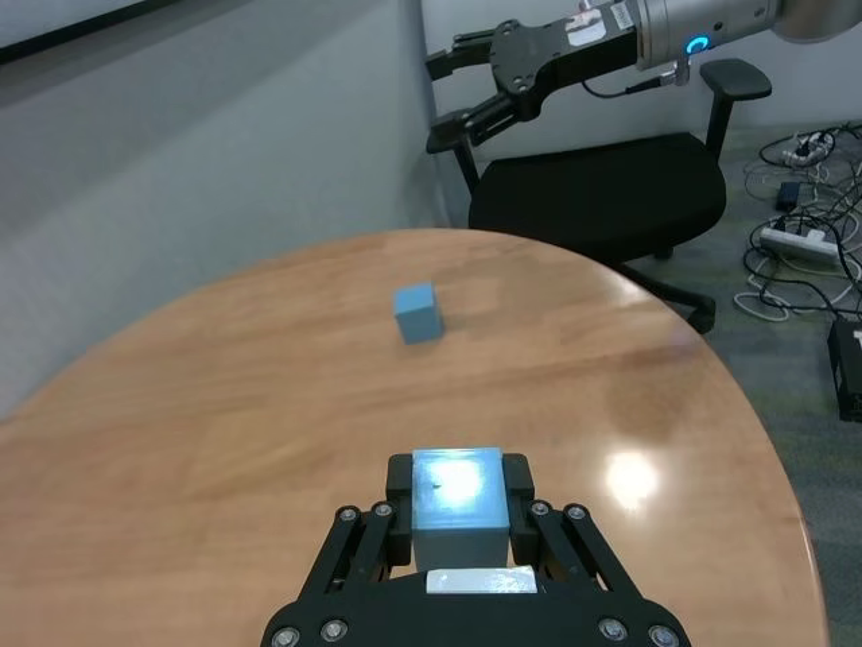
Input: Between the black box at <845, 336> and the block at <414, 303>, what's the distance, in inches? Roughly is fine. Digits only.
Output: 47
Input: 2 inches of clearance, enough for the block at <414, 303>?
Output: yes
